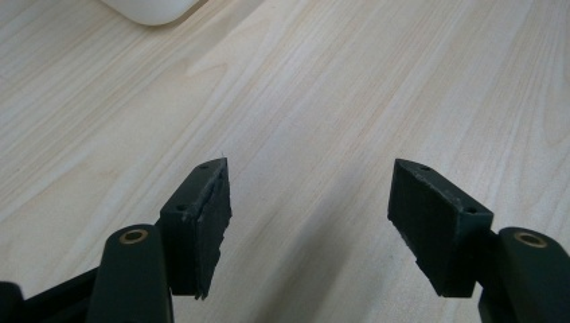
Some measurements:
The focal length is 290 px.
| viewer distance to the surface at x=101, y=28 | 177 millimetres |
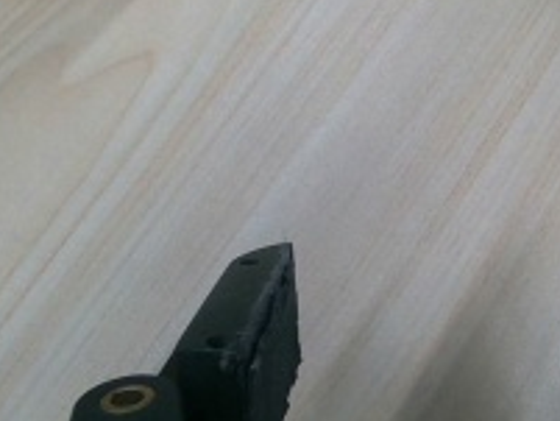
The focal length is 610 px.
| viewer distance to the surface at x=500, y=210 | 133 millimetres |
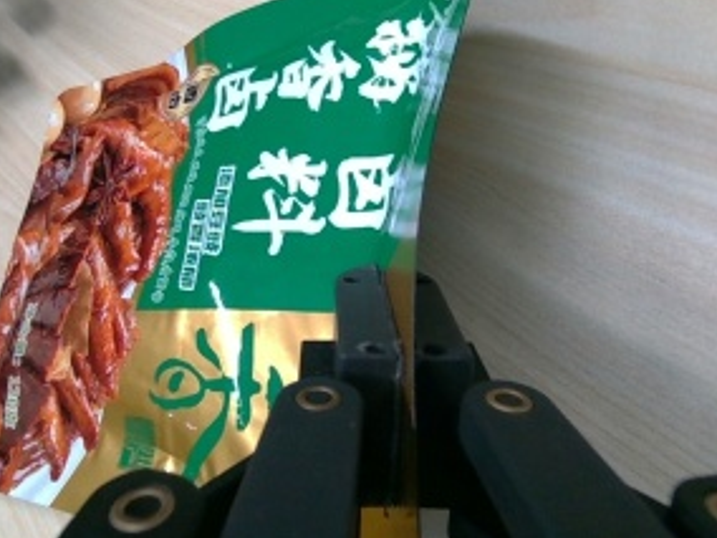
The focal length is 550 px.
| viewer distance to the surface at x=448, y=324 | 88 millimetres |
